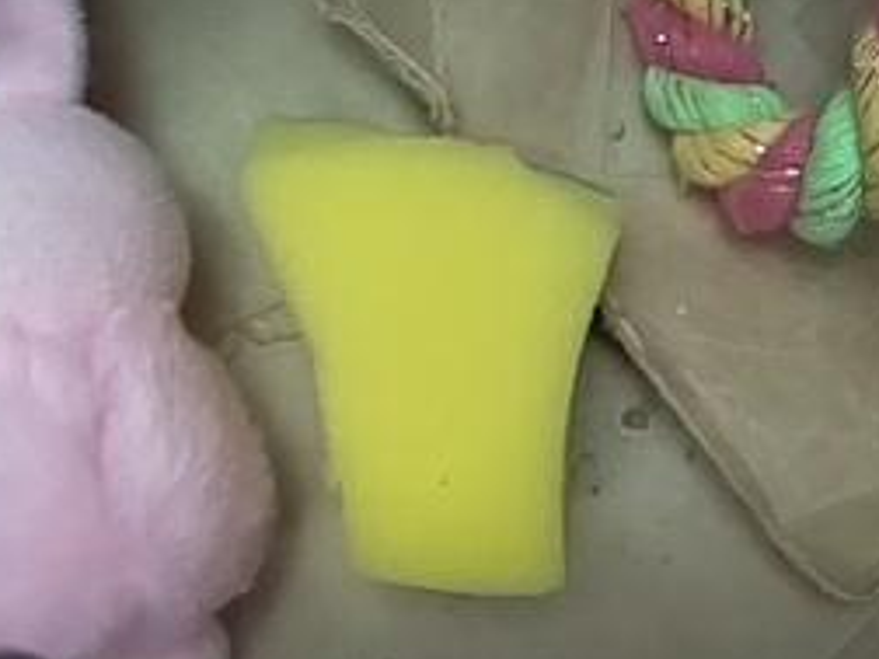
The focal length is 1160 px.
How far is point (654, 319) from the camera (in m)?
0.167
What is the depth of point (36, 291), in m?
0.125
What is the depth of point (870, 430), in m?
0.167
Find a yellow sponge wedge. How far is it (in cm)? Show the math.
Location: (437, 263)
Endpoints: (373, 576), (442, 139)
Apparent size = √((442 − 373)² + (576 − 139)²) = 442 px
Physical size ≈ 5.4 cm
Depth = focal length × physical size ÷ apparent size = 1160 × 5.4 ÷ 442 = 14.2 cm
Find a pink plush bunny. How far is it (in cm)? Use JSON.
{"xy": [57, 461], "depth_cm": 12.2}
